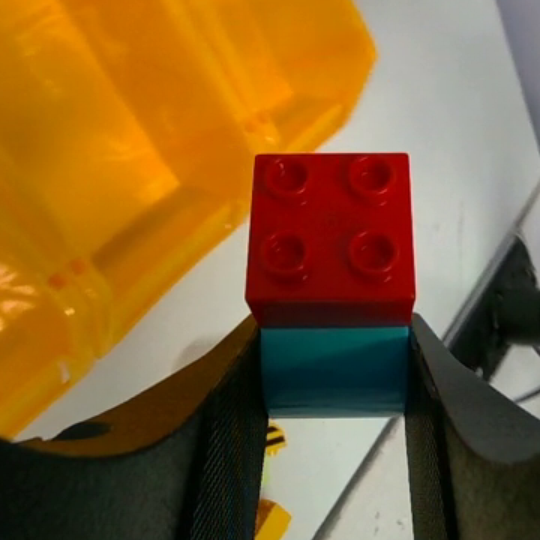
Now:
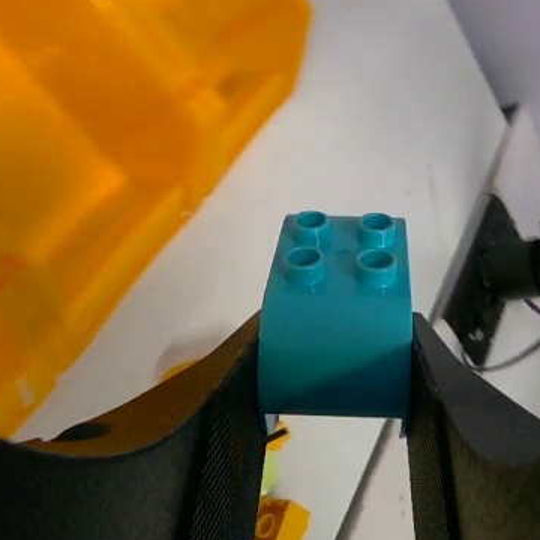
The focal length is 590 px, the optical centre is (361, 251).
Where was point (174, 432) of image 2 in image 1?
on the gripper
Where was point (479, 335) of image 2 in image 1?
[479, 372]
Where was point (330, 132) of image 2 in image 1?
hidden
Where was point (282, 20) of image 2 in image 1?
[348, 62]
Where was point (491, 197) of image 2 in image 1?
[516, 240]
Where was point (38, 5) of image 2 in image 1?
[135, 31]
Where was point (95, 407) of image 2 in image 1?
[119, 391]
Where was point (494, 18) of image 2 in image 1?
out of view
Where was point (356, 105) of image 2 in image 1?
[402, 139]
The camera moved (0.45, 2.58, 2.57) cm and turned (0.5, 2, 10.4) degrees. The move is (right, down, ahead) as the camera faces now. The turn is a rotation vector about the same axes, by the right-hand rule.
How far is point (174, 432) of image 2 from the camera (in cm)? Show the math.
In image 1: it moves with the camera, so can't triangulate
Depth: about 7.5 cm
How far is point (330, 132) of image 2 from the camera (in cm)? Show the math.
In image 1: hidden, so can't triangulate
Depth: about 47.4 cm
